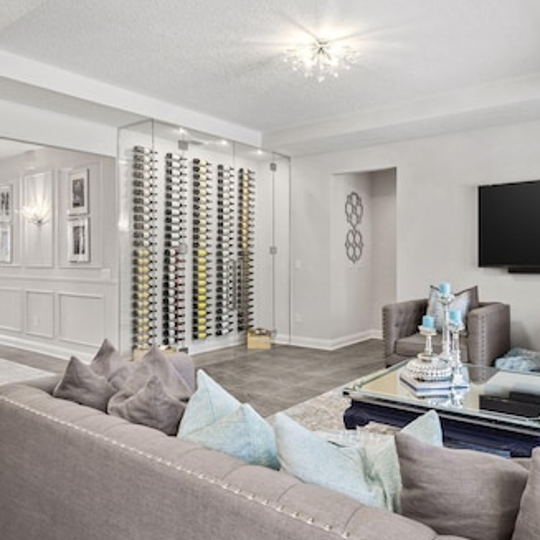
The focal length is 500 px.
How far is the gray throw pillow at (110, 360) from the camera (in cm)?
208.4
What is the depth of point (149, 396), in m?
1.543
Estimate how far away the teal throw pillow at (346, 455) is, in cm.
114.2
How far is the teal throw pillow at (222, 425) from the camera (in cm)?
130.5
